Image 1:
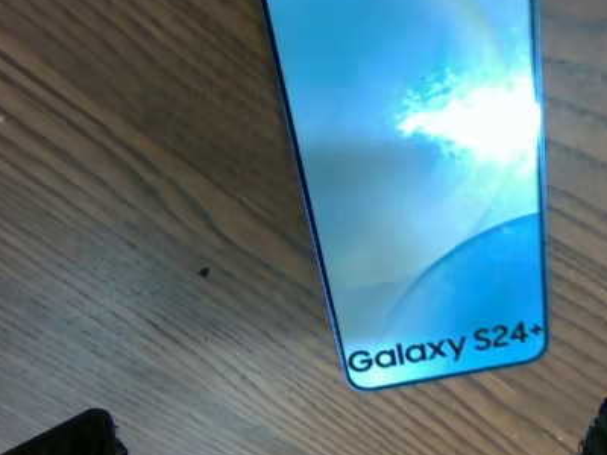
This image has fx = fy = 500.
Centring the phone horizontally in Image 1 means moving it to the left.
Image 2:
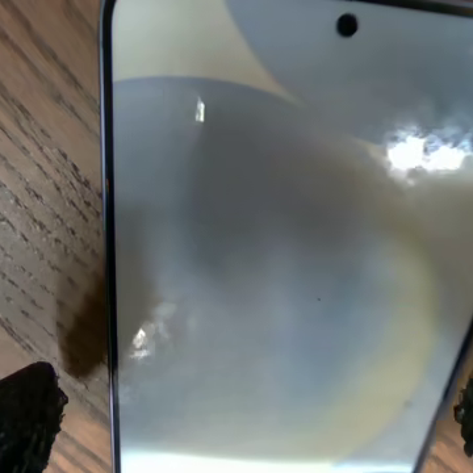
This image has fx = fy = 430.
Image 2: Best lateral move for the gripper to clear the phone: left.
